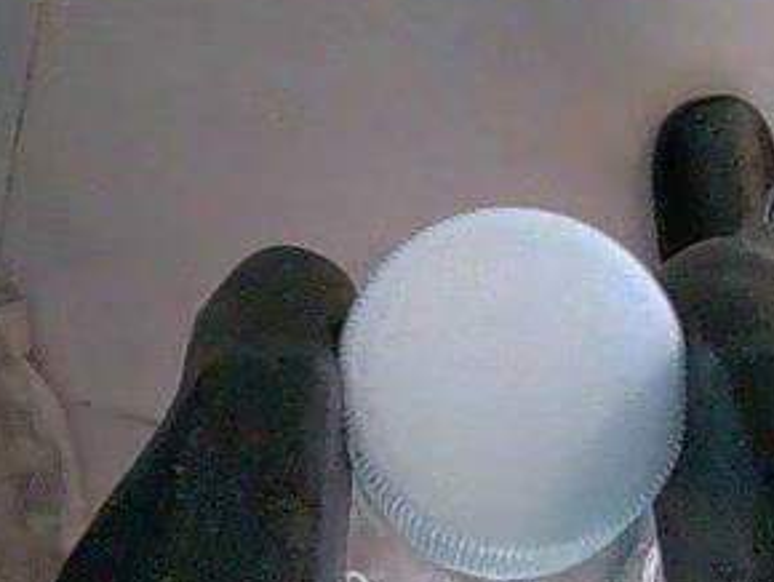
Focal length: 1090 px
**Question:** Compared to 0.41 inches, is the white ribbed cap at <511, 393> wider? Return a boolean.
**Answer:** true

